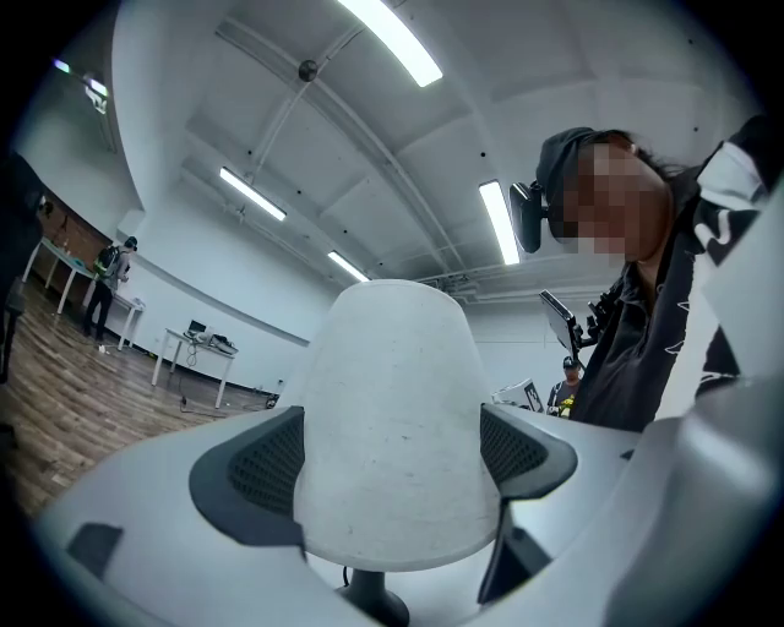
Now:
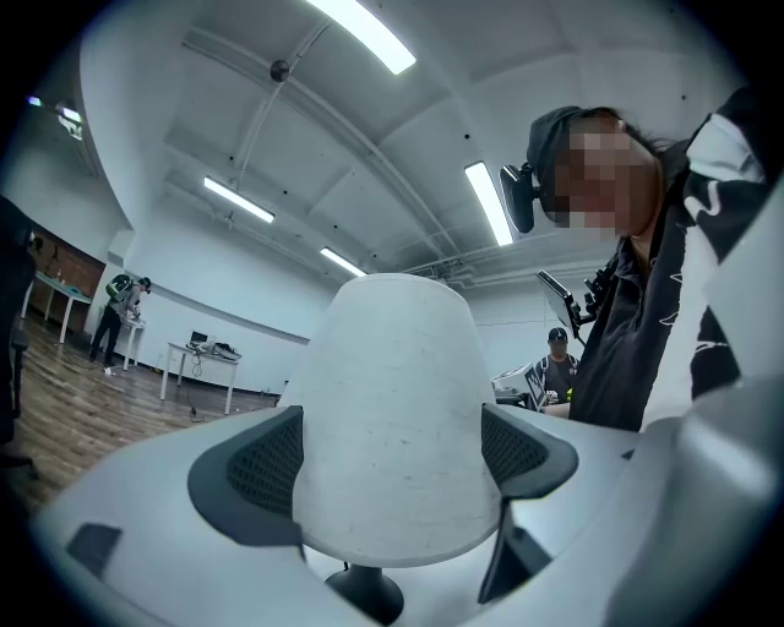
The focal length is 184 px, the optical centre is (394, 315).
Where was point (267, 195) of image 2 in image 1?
[281, 193]
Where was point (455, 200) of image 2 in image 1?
[465, 216]
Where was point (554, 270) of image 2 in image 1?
[558, 292]
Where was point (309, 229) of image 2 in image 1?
[318, 231]
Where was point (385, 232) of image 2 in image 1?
[393, 241]
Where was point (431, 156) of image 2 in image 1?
[446, 170]
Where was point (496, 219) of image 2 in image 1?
[505, 238]
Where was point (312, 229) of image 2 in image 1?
[322, 232]
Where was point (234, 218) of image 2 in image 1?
[246, 212]
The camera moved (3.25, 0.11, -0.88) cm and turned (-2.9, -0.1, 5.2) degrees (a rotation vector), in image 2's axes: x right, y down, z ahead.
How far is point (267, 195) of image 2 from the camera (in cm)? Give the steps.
Match in image 1: (281, 193)
Lens distortion: too large to triangulate
Depth by eye ≈ 239.0 cm
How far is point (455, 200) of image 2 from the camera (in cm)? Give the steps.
Match in image 1: (465, 216)
Lens distortion: too large to triangulate
Depth by eye ≈ 254.6 cm
